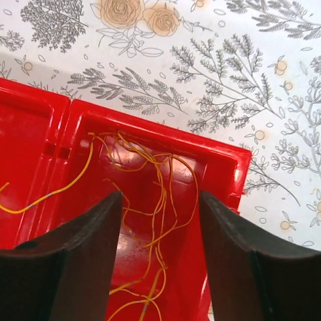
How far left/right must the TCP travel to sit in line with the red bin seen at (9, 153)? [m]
0.138 to the left
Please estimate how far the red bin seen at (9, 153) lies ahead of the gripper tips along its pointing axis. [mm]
76
